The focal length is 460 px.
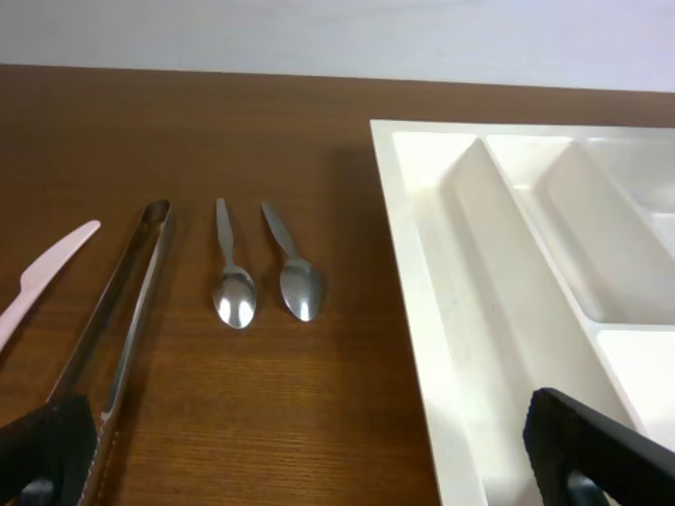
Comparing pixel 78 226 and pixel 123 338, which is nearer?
pixel 123 338

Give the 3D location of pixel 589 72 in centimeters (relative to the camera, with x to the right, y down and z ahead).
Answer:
(31.9, -22.9, 59.1)

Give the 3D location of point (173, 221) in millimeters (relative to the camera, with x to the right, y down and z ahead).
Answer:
(-128, -25, 351)

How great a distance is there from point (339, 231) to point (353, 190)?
58 mm

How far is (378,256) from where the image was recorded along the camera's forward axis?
0.34 metres

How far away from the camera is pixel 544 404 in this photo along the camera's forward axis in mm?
91

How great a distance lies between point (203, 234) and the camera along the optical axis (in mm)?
347

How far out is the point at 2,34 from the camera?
0.53m

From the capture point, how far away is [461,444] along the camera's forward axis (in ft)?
0.64

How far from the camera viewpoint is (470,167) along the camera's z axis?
1.272 feet

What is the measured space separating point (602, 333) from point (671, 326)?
0.123 feet

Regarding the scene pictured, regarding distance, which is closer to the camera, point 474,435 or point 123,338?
point 474,435

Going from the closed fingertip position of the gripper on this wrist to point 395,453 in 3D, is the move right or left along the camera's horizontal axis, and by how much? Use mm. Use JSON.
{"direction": "right", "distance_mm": 36}

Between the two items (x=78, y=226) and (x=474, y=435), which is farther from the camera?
(x=78, y=226)

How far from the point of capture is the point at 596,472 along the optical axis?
7.6 cm

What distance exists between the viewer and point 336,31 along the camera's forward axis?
21.71 inches

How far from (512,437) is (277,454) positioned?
12.4cm

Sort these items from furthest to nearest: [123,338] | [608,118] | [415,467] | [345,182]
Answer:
[608,118] → [345,182] → [123,338] → [415,467]

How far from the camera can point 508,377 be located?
0.27 metres

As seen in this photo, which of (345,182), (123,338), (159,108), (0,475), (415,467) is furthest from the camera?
(159,108)

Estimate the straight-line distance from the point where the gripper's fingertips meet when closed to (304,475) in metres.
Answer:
0.15

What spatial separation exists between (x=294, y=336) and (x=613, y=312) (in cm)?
21.5

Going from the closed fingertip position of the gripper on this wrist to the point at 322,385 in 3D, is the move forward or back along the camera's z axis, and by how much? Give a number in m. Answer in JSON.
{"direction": "forward", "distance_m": 0.164}

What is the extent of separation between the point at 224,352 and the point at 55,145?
305 mm

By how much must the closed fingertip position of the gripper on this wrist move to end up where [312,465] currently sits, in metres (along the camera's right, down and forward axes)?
(-0.006, 0.072, 0.131)

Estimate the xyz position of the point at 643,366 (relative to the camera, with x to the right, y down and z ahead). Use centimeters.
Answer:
(16.4, 6.1, 25.2)

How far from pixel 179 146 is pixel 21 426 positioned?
399mm
